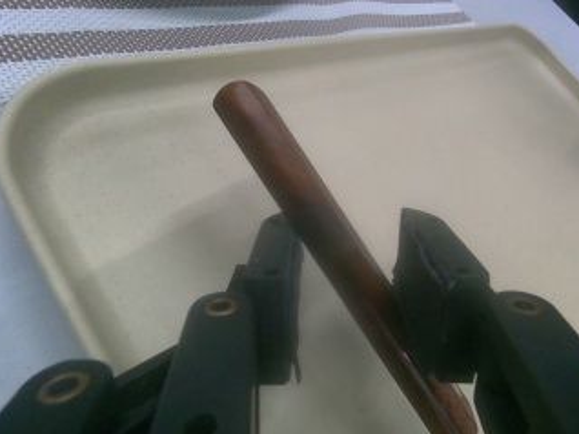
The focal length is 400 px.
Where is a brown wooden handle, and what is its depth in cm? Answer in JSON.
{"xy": [255, 126], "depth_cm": 7.9}
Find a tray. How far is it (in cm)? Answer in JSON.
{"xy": [446, 123], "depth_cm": 21.0}
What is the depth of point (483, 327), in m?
0.069
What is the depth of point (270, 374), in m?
0.074
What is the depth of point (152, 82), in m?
0.130
